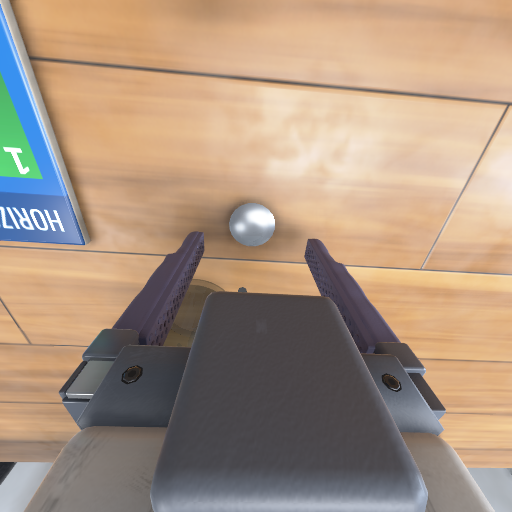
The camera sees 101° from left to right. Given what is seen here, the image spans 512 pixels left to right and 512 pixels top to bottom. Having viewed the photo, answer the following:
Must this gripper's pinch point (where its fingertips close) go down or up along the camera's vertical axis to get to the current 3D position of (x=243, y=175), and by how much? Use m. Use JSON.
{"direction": "up", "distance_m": 0.056}

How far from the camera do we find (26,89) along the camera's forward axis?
0.135m

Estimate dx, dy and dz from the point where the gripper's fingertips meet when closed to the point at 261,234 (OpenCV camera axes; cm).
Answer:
(0.5, -1.0, 1.5)

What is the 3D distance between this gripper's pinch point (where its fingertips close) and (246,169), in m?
0.061

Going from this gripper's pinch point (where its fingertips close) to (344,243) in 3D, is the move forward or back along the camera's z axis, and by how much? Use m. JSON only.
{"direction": "forward", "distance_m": 0.033}

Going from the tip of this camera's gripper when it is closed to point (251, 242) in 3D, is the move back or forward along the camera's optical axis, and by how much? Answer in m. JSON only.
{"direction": "forward", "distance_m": 0.019}

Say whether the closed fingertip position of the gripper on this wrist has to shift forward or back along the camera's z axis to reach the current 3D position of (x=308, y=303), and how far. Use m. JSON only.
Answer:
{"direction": "back", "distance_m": 0.120}

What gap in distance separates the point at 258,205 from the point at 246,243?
0.118 feet

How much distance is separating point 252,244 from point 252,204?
3.6 cm

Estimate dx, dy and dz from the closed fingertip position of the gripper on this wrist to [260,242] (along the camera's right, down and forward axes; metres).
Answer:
(0.004, -0.003, 0.021)

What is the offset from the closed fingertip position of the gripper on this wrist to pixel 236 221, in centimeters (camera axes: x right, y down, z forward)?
(-1.6, -2.0, 0.9)

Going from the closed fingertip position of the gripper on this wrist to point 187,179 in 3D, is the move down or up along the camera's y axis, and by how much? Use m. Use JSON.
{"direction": "up", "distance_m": 0.053}

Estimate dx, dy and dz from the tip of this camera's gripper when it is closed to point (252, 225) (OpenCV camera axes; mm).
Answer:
(-3, -17, 11)

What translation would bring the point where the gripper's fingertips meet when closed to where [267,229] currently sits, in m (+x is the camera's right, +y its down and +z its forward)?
(0.010, -0.014, 0.013)

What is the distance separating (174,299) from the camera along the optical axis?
0.102 metres

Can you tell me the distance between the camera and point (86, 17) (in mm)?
126

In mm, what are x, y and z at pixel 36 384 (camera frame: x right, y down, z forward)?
(-320, 187, 307)

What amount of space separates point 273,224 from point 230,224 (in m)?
0.037

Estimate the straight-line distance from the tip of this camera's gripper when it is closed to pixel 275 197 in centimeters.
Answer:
4.6

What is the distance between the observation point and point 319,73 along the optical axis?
14.0 cm
